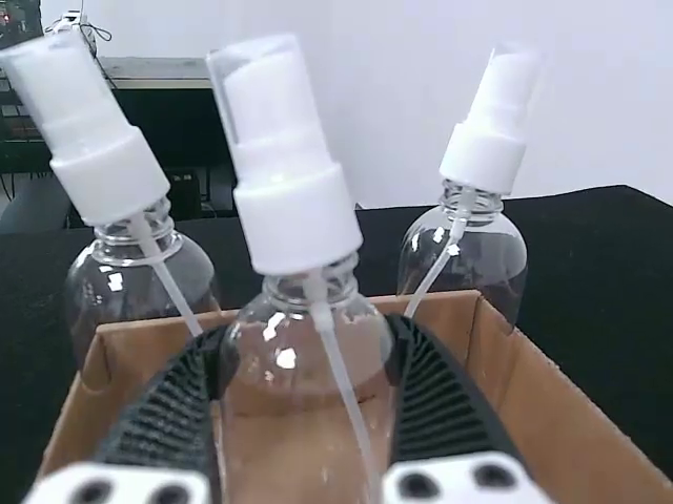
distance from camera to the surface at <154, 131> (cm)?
163.1 cm.
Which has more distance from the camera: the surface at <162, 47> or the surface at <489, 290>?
The surface at <162, 47>.
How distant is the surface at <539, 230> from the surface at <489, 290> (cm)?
25.0 cm.
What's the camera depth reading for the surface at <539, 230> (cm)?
37.9 cm.
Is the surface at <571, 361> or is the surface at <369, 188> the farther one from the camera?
The surface at <369, 188>.
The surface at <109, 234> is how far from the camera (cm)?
12.4 cm.
